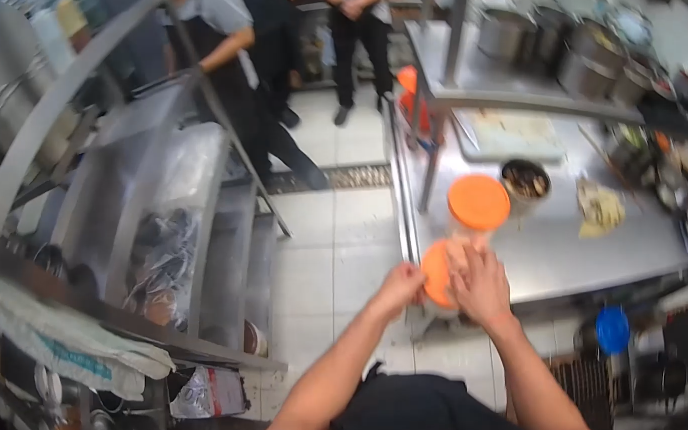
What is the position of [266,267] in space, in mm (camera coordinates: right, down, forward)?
(-383, 251, 1461)

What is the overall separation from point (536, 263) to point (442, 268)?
36.3cm

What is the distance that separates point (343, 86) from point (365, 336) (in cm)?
207.0

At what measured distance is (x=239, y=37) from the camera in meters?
1.066

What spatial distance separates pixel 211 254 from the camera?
1316 millimetres

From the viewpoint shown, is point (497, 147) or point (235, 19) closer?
point (497, 147)

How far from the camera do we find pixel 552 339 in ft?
4.258

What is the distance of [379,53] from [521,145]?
4.516ft

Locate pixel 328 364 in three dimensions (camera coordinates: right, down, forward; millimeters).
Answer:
(-29, 233, 444)

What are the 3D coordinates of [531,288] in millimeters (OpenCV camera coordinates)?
(502, 191, 700)

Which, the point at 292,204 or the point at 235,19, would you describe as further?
the point at 292,204

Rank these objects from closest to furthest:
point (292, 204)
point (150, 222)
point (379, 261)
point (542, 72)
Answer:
point (542, 72)
point (150, 222)
point (379, 261)
point (292, 204)

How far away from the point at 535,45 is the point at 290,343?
4.955 feet

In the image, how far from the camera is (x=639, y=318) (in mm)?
1053

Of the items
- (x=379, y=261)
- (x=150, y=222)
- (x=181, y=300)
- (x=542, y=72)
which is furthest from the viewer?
(x=379, y=261)

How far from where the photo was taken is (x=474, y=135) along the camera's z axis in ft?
2.978

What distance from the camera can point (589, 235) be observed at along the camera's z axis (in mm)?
704

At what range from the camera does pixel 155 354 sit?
1.822ft

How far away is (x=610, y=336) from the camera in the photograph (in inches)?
41.00

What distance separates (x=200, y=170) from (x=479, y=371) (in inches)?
57.02

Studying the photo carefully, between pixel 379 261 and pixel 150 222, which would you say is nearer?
pixel 150 222

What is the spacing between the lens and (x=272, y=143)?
6.863 ft

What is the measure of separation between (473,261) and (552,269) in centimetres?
39.1
